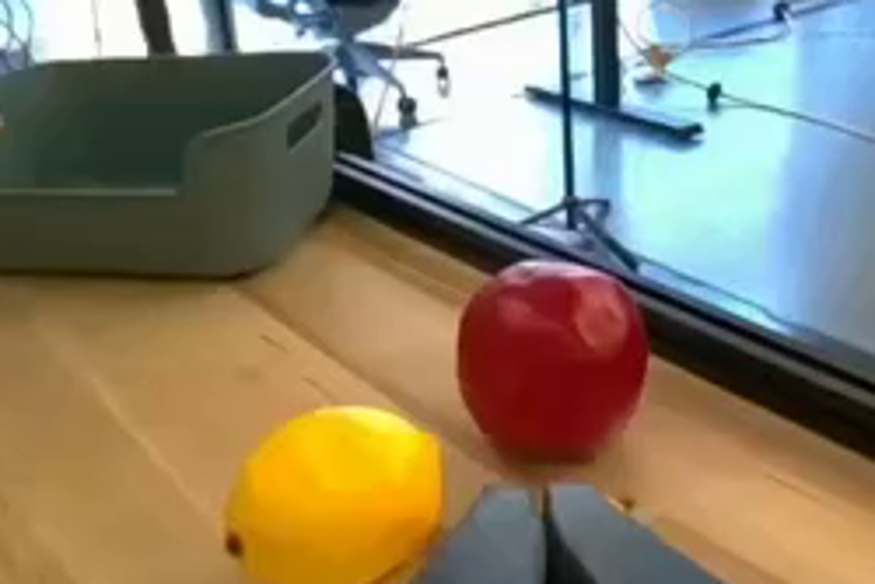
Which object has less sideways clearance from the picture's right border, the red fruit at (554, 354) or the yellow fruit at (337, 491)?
the red fruit
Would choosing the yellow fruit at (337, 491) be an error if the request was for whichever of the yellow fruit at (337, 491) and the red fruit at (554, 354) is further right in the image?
yes
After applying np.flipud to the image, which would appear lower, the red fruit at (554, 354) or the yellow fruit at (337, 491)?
the red fruit
